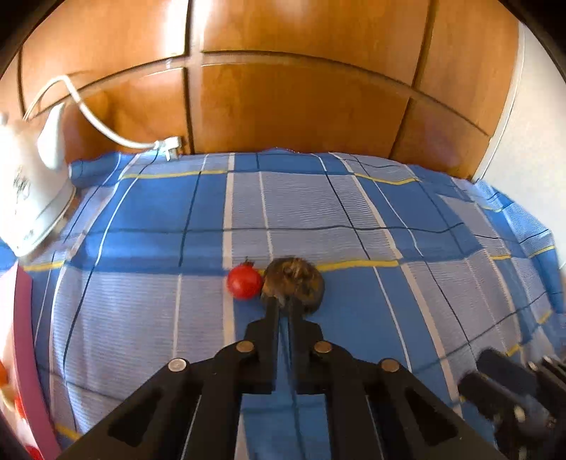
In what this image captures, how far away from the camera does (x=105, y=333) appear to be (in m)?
0.12

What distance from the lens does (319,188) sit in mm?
267

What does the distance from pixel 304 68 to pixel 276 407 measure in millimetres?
397

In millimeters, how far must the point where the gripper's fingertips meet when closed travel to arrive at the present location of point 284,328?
28

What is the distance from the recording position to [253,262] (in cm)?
18.4

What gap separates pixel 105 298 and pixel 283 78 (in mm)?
354

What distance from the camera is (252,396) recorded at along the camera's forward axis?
0.373ft

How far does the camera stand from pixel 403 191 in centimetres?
29.8

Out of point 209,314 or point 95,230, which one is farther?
point 95,230

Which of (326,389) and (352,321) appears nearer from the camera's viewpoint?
(326,389)

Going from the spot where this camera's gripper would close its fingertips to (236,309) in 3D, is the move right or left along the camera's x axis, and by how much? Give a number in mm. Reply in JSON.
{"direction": "left", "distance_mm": 33}

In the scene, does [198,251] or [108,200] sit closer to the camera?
[198,251]

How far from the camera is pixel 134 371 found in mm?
107

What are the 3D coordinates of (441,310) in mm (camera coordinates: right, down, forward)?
(160, 63, 167)

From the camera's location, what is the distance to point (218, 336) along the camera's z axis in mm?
139

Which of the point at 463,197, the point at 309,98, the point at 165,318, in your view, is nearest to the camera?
the point at 165,318

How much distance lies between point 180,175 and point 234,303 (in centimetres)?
19.8

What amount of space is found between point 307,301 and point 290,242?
0.234ft

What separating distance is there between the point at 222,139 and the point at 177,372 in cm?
34.4

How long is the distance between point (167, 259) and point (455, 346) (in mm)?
279

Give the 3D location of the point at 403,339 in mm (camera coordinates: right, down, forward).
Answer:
(102, 77, 149)

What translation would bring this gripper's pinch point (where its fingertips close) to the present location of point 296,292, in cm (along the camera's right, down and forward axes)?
(1.1, -0.4, 1.6)

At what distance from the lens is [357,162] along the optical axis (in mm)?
336

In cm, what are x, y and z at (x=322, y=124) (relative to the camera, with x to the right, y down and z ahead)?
(7.0, -20.9, 32.6)

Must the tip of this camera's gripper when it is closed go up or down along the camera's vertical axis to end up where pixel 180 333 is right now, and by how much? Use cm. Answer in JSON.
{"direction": "down", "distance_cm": 2.7}

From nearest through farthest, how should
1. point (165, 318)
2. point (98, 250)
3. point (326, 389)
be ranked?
point (326, 389), point (165, 318), point (98, 250)

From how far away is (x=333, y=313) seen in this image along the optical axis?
0.16 meters
